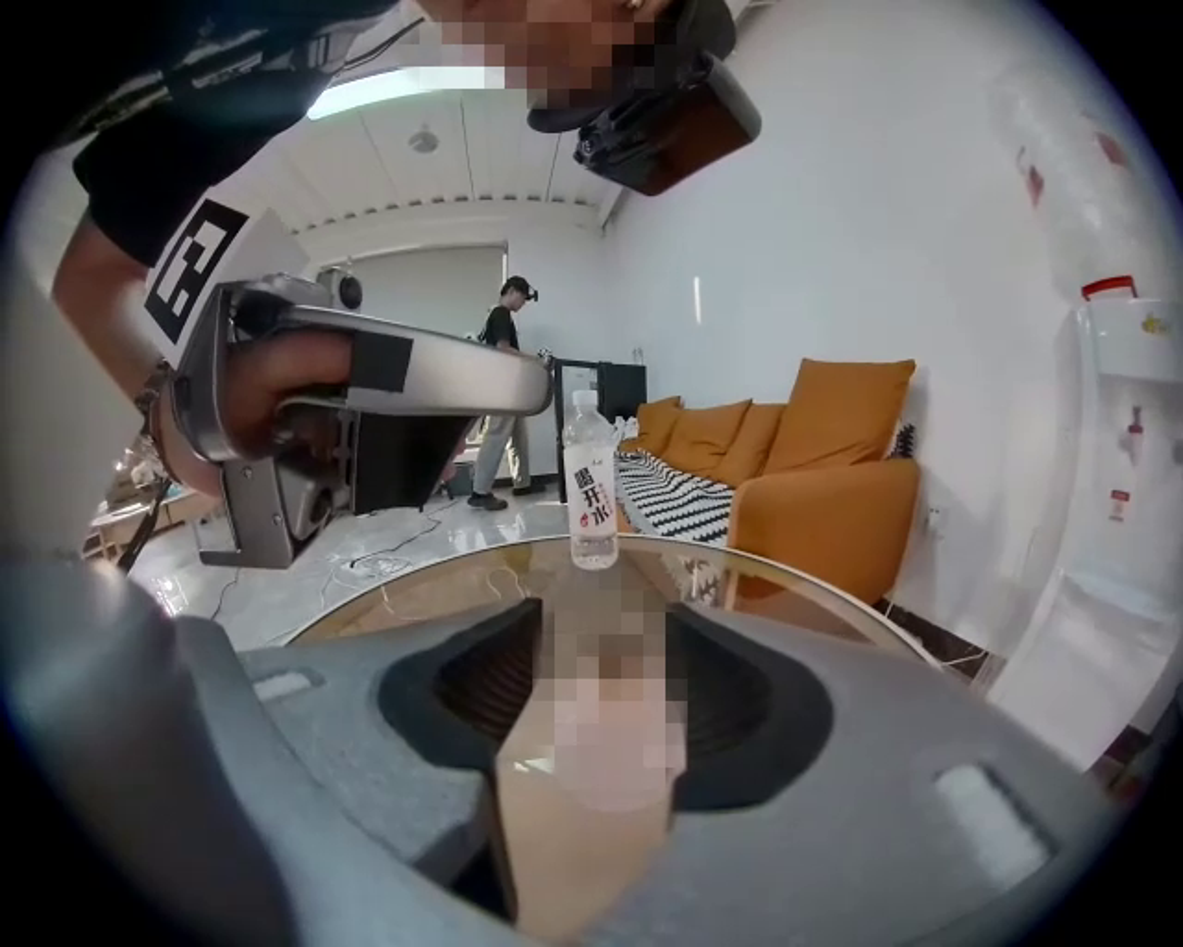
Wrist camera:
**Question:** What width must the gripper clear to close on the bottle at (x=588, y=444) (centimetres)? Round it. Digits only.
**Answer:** 6

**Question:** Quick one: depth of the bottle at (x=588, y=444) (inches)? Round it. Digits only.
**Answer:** 14

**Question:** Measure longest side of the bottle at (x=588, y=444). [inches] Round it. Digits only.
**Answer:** 10

